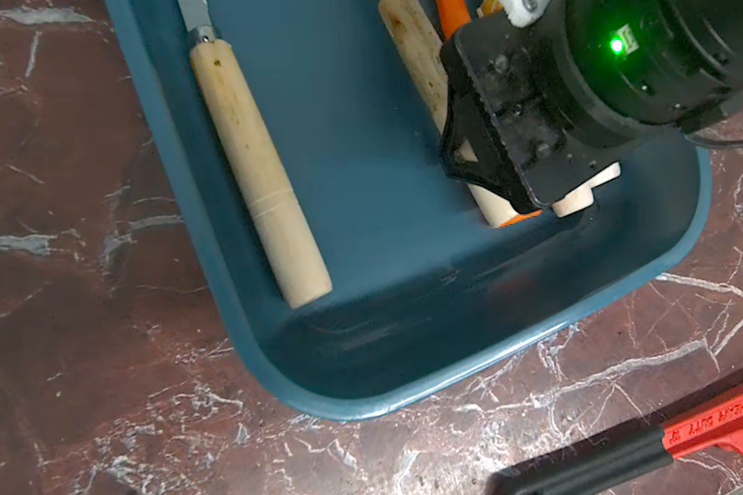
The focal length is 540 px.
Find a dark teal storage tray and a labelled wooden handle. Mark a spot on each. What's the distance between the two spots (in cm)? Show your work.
Dark teal storage tray: pixel (448, 293), depth: about 29.5 cm
Labelled wooden handle: pixel (266, 189), depth: about 25.5 cm
Difference across the image: about 10.1 cm
Depth difference = 29.5 - 25.5 = 4.0 cm
Straight-line distance = sqrt(difference across the image^2 + depth difference^2) = sqrt(10.1^2 + 4.0^2) = 10.9 cm
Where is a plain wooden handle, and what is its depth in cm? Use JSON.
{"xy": [405, 20], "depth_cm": 28.7}
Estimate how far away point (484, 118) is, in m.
0.188
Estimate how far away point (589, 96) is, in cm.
17.3
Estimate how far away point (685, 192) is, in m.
0.286
